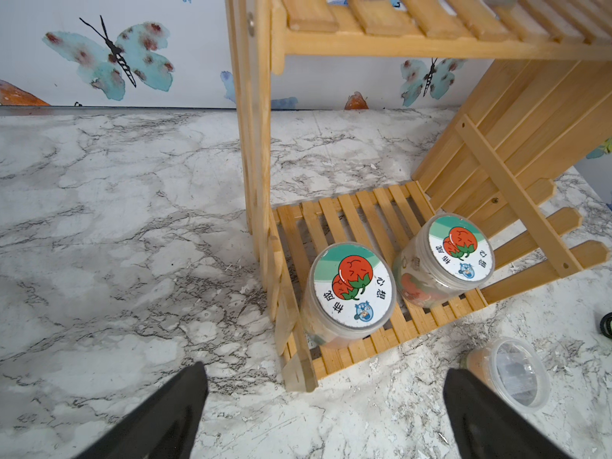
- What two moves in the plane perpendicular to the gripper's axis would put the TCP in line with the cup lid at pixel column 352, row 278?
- 2.6 cm right / 5.3 cm down
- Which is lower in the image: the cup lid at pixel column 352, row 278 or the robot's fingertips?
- the robot's fingertips
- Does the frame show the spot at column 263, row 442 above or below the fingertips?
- below
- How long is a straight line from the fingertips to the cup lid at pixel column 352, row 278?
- around 14.5 cm
